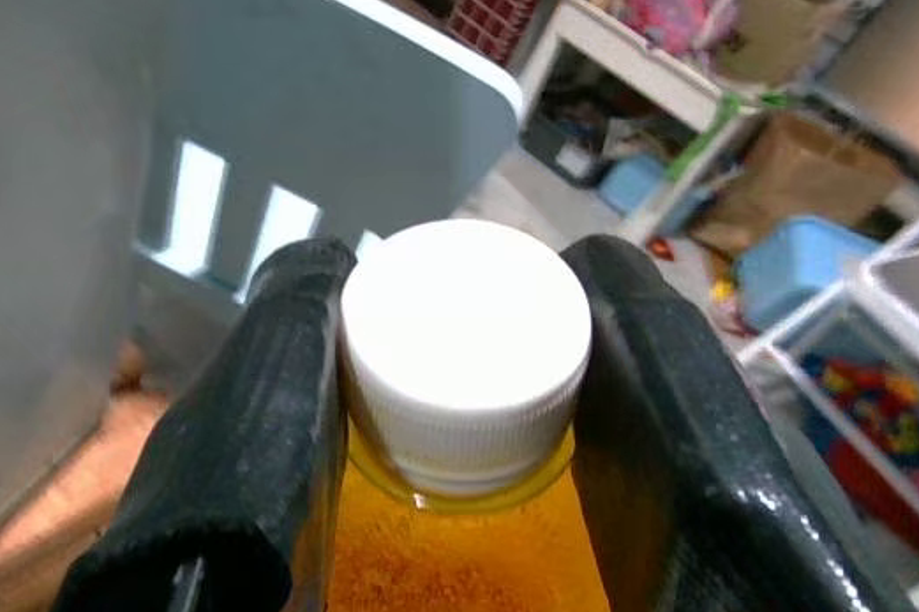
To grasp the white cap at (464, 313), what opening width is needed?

The white cap at (464, 313): about 1.0 inches.

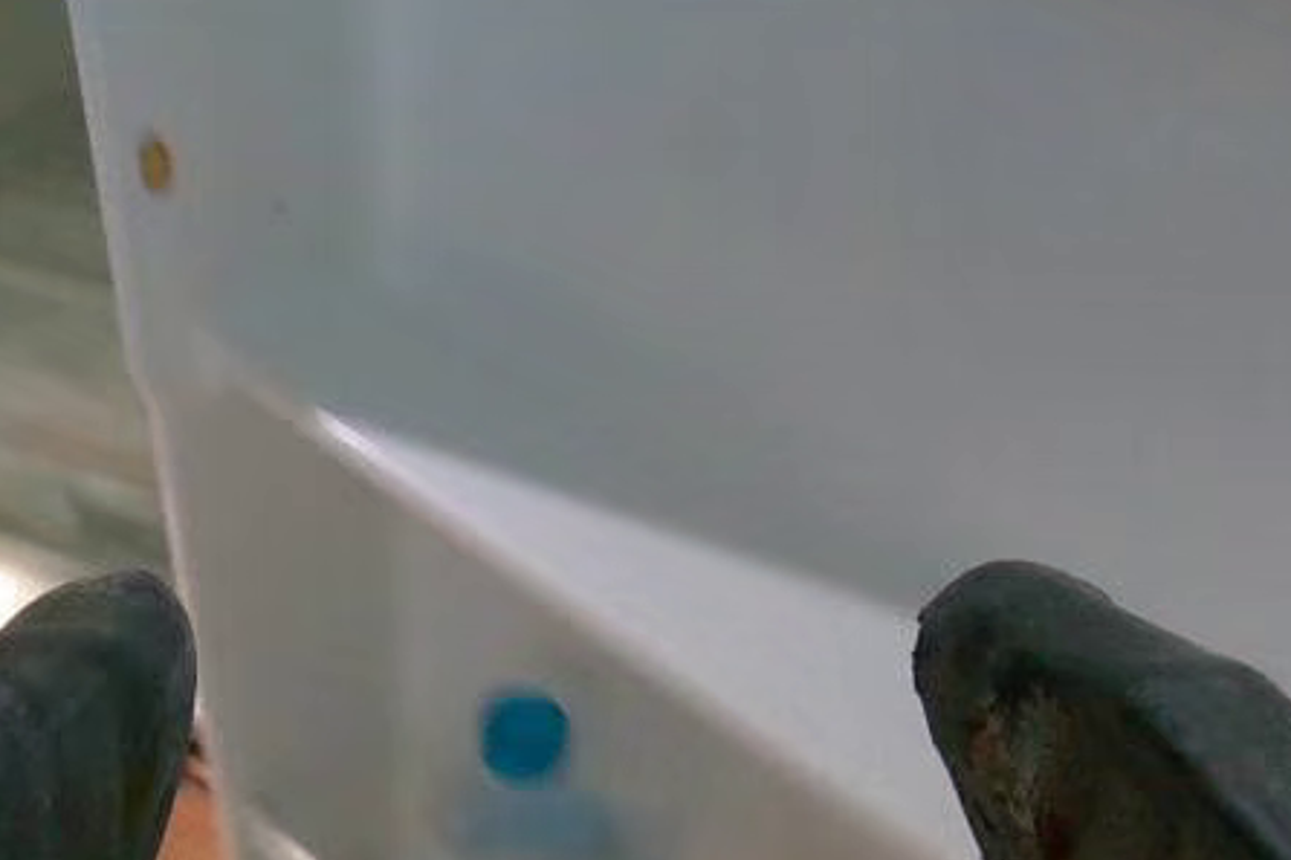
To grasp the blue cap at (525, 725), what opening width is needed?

The blue cap at (525, 725): about 1.0 inches.

